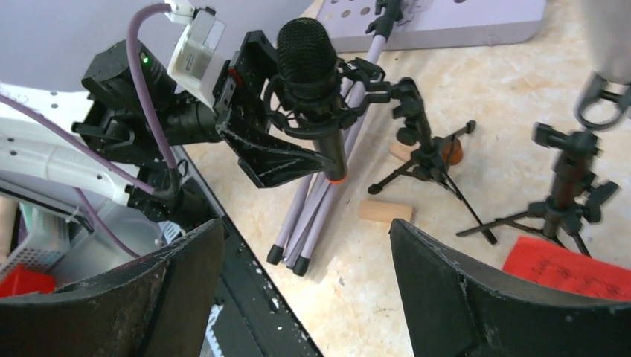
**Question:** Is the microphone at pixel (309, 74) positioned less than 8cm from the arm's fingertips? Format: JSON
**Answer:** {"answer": false}

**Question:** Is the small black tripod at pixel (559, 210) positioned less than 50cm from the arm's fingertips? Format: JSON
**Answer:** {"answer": true}

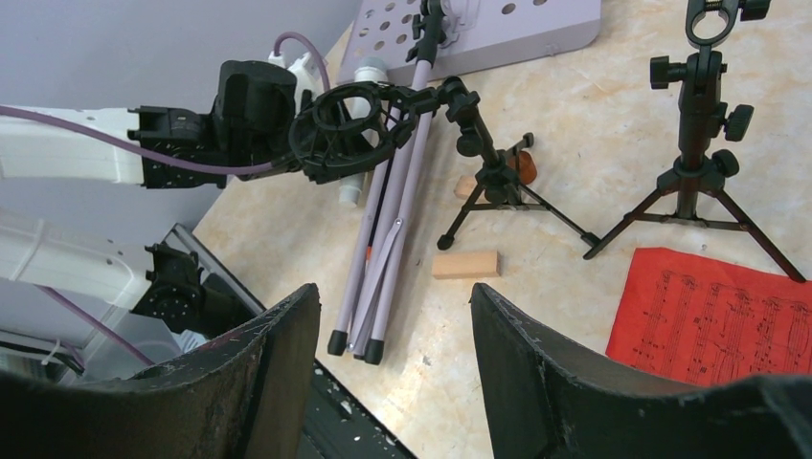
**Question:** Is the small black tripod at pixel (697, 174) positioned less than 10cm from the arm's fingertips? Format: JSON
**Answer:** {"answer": false}

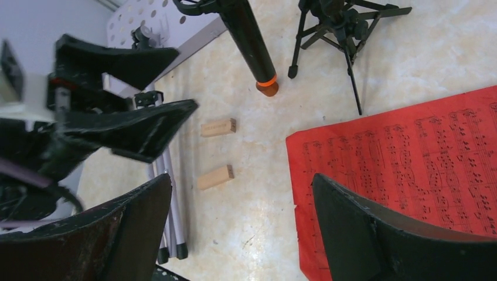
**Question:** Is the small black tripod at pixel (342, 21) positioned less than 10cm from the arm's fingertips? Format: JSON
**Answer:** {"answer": false}

